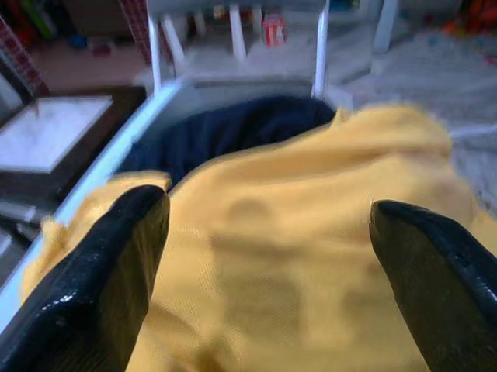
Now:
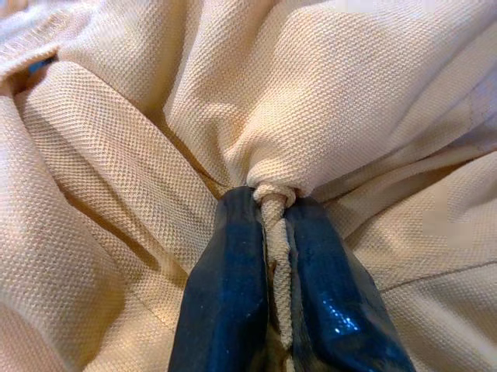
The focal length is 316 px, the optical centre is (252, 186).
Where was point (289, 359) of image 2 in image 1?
out of view
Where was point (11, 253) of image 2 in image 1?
out of view
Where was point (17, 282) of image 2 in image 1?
out of view
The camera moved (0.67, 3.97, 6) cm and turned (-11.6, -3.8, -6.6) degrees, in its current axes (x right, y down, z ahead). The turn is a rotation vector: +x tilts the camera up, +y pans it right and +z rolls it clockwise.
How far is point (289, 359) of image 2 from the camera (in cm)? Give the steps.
Match in image 1: out of view, so can't triangulate
Depth by eye ≈ 6.7 cm
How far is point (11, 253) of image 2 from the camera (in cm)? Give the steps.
Match in image 1: out of view, so can't triangulate
Depth by eye ≈ 6.6 cm
